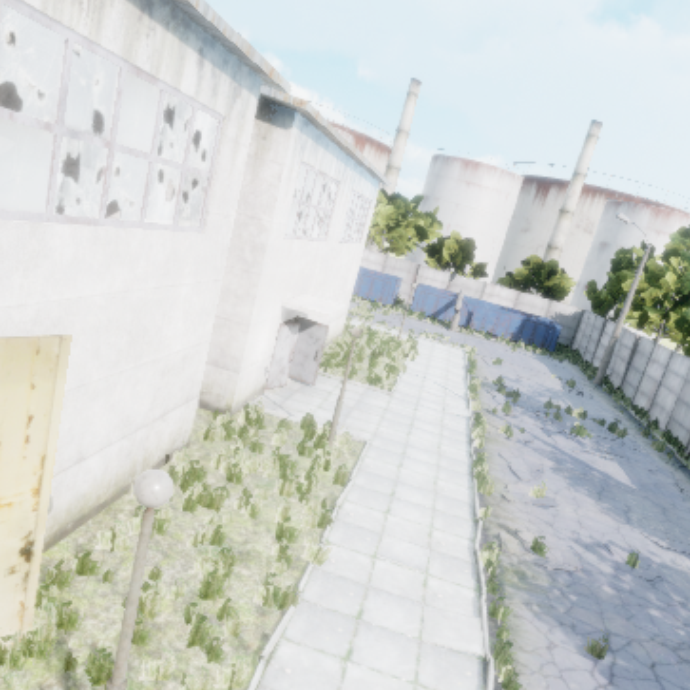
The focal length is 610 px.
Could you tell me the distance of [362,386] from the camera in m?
23.2

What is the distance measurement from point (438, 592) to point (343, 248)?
1755cm

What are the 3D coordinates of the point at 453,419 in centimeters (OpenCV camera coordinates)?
(397, 276, 2205)

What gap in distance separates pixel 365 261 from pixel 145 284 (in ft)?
155

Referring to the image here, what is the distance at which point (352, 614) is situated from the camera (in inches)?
368

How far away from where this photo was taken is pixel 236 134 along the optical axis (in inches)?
471

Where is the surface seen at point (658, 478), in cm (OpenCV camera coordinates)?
(1123, 480, 2130)

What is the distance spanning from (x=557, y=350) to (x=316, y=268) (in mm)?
32047

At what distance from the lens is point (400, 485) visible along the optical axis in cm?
1486

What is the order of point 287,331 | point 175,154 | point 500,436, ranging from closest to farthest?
1. point 175,154
2. point 287,331
3. point 500,436

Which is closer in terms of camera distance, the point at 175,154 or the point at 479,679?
the point at 479,679

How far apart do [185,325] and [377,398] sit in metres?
11.4

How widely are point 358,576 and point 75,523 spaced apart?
15.8 feet

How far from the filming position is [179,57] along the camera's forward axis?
922 cm

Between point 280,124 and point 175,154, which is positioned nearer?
point 175,154

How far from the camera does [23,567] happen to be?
22.3 feet

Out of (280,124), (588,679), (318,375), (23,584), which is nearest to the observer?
(23,584)

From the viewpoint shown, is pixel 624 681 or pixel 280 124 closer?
pixel 624 681

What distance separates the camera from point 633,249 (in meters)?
52.1

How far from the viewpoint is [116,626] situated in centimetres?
789

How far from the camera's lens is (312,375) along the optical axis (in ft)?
70.0

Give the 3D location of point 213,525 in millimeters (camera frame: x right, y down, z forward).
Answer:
(-2392, 3322, 10933)

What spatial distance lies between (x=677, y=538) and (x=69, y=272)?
1605 cm
